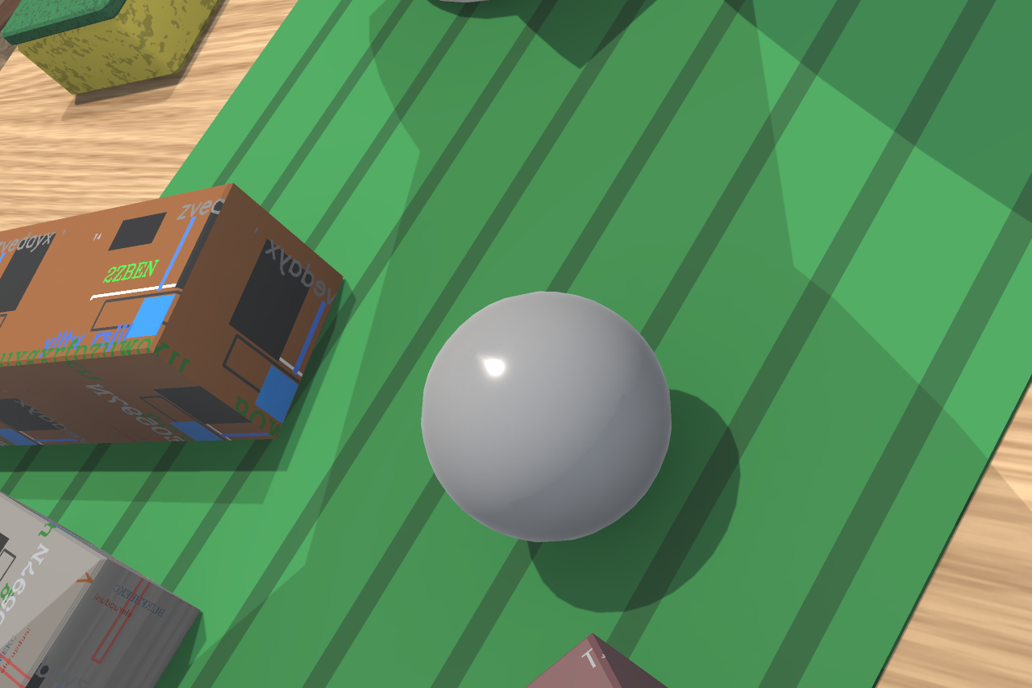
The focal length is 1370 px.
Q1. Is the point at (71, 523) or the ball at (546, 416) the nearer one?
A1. the ball at (546, 416)

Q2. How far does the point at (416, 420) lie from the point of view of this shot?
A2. 11.4 in

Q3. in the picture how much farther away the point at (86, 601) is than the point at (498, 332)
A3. 2.2 in

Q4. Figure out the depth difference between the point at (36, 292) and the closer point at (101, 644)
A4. 2.1 in

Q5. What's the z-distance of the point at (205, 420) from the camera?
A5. 12.4 in

